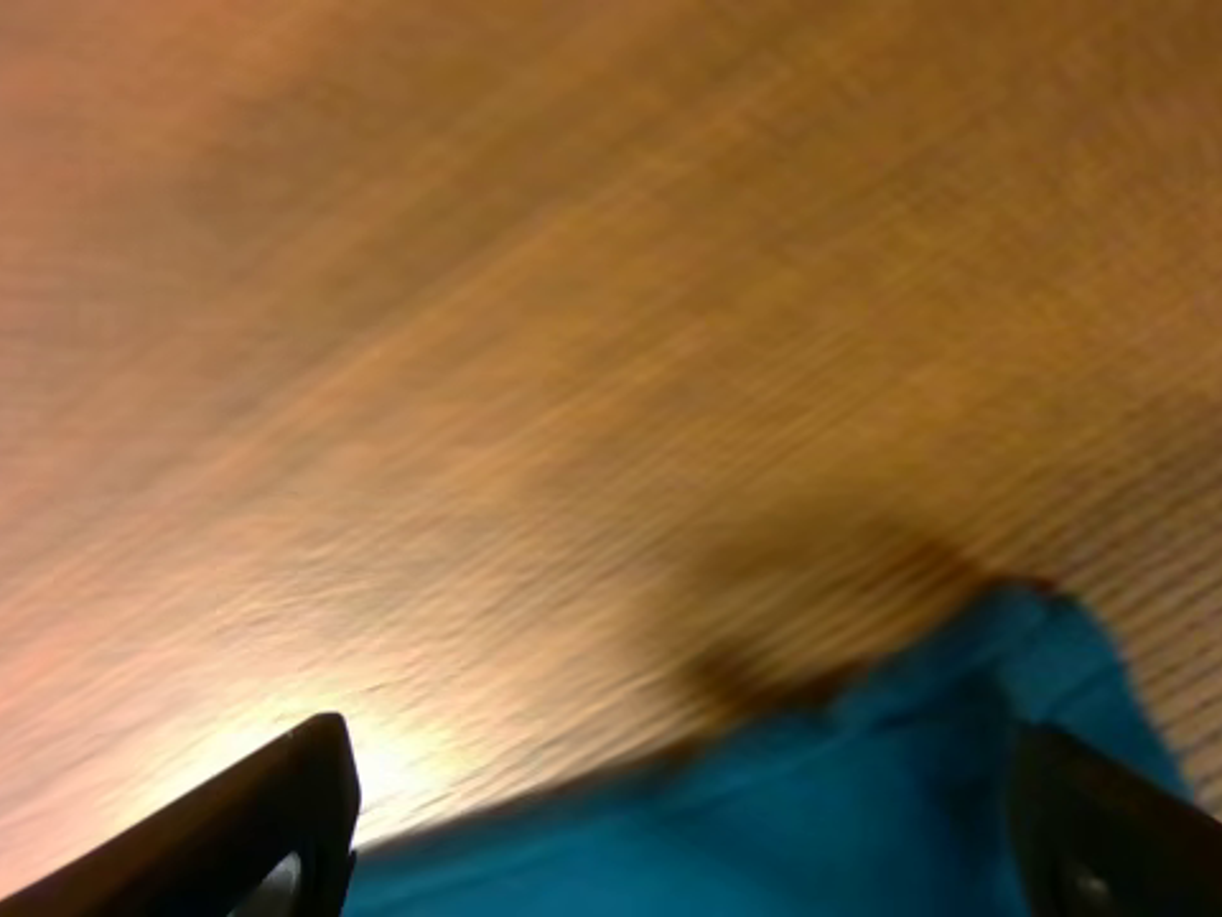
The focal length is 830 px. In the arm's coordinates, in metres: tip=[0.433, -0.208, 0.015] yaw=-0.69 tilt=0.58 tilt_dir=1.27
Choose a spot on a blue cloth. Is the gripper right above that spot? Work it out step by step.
Blue cloth: at (833, 816)
Going straight down, the gripper lands at: (741, 713)
Error right in the image: about 0.014 m
Error up in the image: about -0.013 m
Image right, in the arm's axes = (cos(yaw), sin(yaw)) = (cos(-0.69), sin(-0.69)) = (0.771, -0.637)
Image up, in the arm's axes = (-sin(yaw), cos(yaw)) = (0.637, 0.771)
Move = error right * image right + error up * image up = 0.014 * (0.771, -0.637) + (-0.013) * (0.637, 0.771) = (0.003, -0.019) m
Target = tip + move = (0.433, -0.208) + (0.003, -0.019) = (0.436, -0.227) m
Length of the move = sqrt(0.003^2 + (-0.019)^2) = 0.019 m
Lined up (within 0.02 m)? 0.019 < 0.02, so yes
